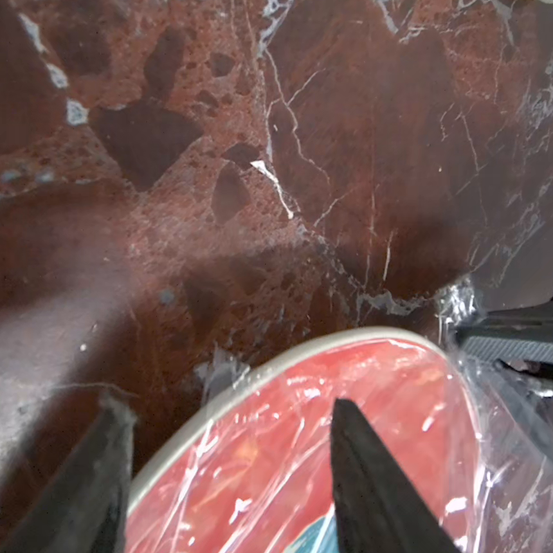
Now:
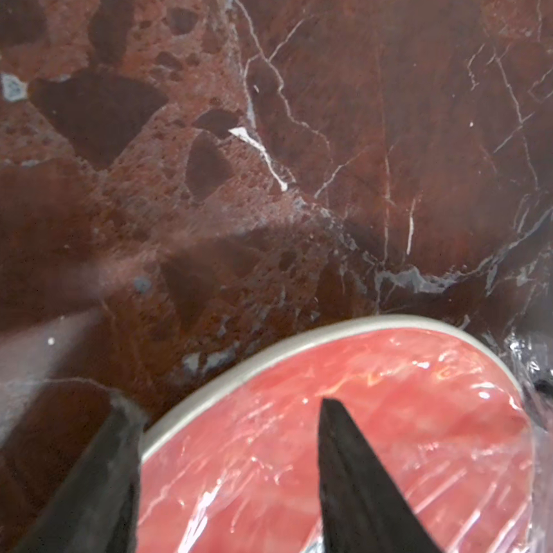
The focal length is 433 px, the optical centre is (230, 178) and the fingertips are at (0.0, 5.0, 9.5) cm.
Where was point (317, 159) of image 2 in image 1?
[318, 192]
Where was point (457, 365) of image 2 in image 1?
[422, 376]
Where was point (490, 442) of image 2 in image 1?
[447, 448]
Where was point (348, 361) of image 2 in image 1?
[335, 370]
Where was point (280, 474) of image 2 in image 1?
[275, 477]
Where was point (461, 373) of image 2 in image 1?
[425, 384]
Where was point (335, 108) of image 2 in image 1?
[336, 149]
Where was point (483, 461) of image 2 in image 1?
[442, 466]
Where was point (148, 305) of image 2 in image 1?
[169, 316]
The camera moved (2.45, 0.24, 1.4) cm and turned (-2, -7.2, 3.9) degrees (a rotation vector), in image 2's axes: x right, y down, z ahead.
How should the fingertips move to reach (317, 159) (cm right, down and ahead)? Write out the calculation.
Same point in image 1: (318, 192)
Lens distortion: small
With the camera's turn undone = (318, 192) rotated by (2, 7.2, -3.9) degrees = (377, 169)
Shift in x = 377 - 317 = 60 px
Pixels from centre = 377 - 230 = 147 px
Depth = (focal length × move right - pixels from centre × move ahead) / shift = (433 × 2.45 - 147 × 1.4) / 60 = (1060.85 - 205.8) / 60 = 855.05 / 60 = 14.3 cm
Right of the camera = (x - centre x) × depth / focal length = (317 - 230) × 14.3 / 433 = 2.9 cm
Down from the camera = (y - centre y) × depth / focal length = (159 - 178) × 14.3 / 433 = -0.6 cm
Offset = (right, down, depth) - fingertips = (2.9, -0.6, 14.3) - (0.0, 5.0, 9.5) = (2.9, -5.6, 4.8) cm
Would closing now pinch that exact spot? no
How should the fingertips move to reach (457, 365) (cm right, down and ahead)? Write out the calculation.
Same point in image 1: (422, 376)
Lens distortion: small
With the camera's turn undone = (422, 376) rotated by (2, 7.2, -3.9) degrees = (501, 355)
Shift in x = 501 - 457 = 44 px
Pixels from centre = 501 - 230 = 271 px
Depth = (focal length × move right - pixels from centre × move ahead) / shift = (433 × 2.45 - 271 × 1.4) / 44 = (1060.85 - 379.4) / 44 = 681.45 / 44 = 15.5 cm
Right of the camera ≈ 8.2 cm
Down from the camera ≈ 6.3 cm
Offset = (right, down, depth) - fingertips = (8.2, 6.3, 15.5) - (0.0, 5.0, 9.5) = (8.2, 1.3, 6.0) cm
Would closing now pinch that exact spot? no
